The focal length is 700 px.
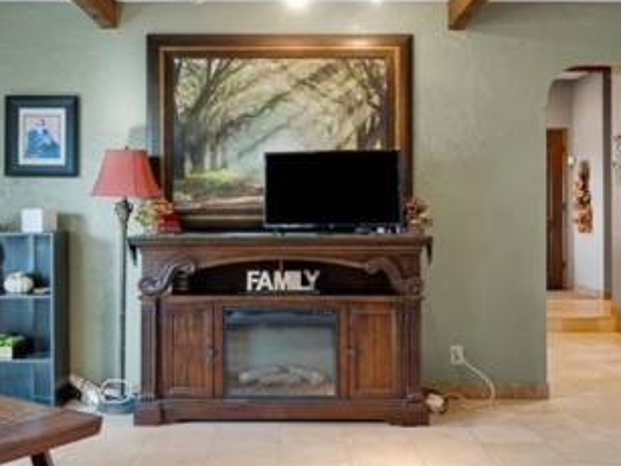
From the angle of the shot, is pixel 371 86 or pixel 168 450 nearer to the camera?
pixel 168 450

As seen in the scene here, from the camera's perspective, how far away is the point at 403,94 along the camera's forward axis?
462cm

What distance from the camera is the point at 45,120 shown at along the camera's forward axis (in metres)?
4.61

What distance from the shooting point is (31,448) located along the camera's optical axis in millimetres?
2077

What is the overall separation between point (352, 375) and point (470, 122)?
1.87 meters

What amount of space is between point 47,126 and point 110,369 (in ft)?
5.53

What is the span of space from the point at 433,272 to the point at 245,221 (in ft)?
4.27

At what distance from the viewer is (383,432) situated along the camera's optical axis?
400 cm

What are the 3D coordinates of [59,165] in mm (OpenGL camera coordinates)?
(-1690, 453, -4614)

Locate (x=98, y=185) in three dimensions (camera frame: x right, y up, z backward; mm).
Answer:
(-1303, 289, -4205)

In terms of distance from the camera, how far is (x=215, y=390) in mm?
4164

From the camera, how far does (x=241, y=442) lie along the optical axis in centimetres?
379

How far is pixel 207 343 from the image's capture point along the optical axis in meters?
4.16

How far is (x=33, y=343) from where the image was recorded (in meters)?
4.54

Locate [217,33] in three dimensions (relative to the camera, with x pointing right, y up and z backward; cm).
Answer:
(-63, 133, -462)

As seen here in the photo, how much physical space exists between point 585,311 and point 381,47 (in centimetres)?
425

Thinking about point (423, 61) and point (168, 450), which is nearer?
point (168, 450)

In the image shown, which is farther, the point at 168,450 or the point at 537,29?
the point at 537,29

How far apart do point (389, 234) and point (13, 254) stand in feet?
8.29

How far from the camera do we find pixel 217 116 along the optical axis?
4591 millimetres

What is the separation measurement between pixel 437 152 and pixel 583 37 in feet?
4.09
